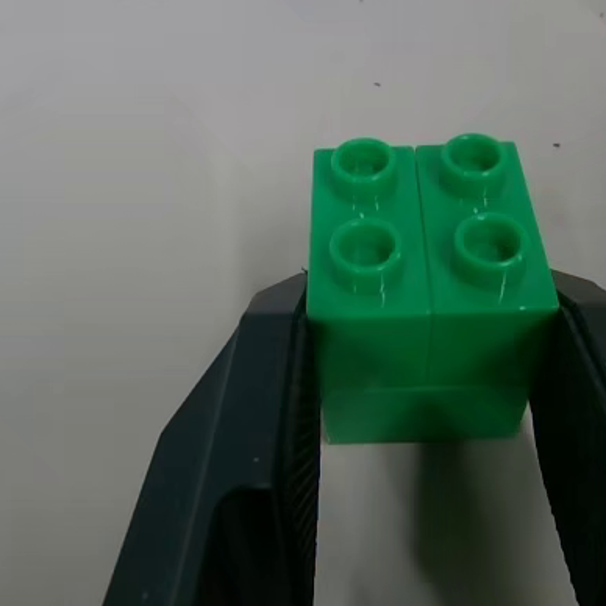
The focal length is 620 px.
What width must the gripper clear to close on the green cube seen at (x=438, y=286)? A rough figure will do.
3 centimetres
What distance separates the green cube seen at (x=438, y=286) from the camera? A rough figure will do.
8 centimetres
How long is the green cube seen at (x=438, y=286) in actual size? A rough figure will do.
5 centimetres
